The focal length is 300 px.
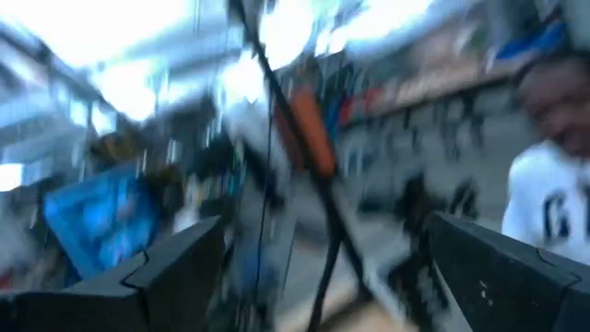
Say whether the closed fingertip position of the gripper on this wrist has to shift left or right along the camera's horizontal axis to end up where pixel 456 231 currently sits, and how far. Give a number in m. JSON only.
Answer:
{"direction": "right", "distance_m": 0.038}

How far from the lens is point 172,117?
334.0 centimetres

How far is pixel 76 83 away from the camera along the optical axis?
10.257ft

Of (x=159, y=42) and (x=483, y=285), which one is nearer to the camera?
(x=483, y=285)

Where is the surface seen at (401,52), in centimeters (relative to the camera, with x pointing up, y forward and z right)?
(131.7, 333.7, 116.6)

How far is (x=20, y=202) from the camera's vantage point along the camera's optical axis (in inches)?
109.56

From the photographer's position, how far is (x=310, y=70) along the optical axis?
3.435 meters

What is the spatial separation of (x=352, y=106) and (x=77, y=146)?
2.947 meters

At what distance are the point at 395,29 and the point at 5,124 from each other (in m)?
4.142

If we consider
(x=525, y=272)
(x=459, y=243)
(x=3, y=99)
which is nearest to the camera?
(x=525, y=272)

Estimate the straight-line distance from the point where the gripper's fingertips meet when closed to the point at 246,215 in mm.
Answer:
3024

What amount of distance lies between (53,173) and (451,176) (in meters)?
3.867

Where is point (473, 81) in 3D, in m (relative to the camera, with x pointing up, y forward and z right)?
(0.812, 2.739, 1.625)

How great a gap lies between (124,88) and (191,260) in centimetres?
381.4

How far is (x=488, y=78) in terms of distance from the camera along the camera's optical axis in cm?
265.9

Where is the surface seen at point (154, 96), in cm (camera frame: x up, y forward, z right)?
(81.7, 332.3, -160.3)

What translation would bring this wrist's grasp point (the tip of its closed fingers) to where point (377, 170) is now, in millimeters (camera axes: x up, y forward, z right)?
(11, 3047, 833)

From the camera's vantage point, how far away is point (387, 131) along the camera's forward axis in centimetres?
319.3

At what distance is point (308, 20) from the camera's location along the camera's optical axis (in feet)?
11.403

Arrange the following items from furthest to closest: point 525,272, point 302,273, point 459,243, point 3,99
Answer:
point 3,99 → point 302,273 → point 459,243 → point 525,272

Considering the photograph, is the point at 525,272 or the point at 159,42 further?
the point at 159,42

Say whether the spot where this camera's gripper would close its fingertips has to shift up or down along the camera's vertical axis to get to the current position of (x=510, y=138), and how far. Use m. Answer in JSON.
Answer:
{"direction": "up", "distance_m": 0.284}

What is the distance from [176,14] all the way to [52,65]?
1.393 metres

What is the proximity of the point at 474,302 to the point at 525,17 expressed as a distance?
3504 millimetres

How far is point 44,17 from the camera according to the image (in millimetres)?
3035

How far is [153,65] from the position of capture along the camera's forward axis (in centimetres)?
334.5

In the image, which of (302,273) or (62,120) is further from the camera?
(62,120)
